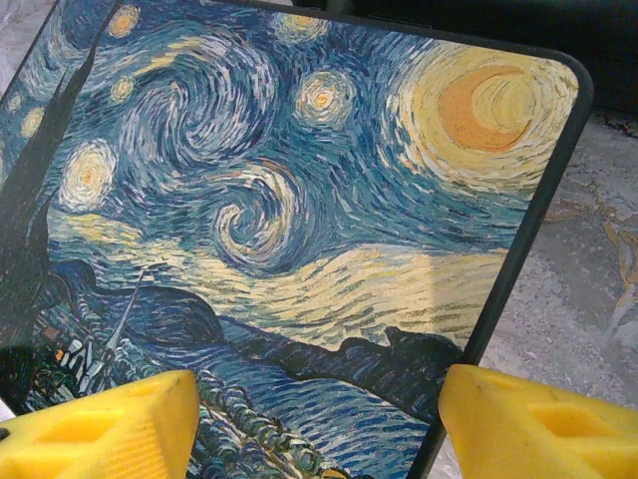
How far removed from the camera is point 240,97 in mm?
135

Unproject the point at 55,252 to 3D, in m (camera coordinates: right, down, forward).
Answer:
(-0.106, 0.005, 0.154)

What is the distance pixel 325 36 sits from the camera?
127 millimetres

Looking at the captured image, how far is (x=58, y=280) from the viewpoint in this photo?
0.150m

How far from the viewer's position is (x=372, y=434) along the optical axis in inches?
3.72

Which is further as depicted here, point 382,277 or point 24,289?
point 24,289

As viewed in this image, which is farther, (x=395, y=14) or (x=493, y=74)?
(x=395, y=14)

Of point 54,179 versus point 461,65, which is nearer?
point 461,65

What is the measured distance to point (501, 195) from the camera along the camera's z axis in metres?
0.095

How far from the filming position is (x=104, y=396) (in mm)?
77

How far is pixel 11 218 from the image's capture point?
169 millimetres

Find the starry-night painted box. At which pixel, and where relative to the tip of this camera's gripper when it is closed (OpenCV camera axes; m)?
(299,199), offset (-0.007, -0.048, 0.024)

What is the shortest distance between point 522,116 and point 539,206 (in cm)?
2.3

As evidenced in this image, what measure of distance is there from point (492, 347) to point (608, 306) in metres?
0.048

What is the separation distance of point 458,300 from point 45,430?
0.086 meters

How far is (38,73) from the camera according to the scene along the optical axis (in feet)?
0.621

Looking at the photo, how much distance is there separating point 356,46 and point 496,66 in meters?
0.043

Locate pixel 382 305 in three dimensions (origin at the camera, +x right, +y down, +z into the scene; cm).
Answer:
(1.6, 1.7, 10.1)
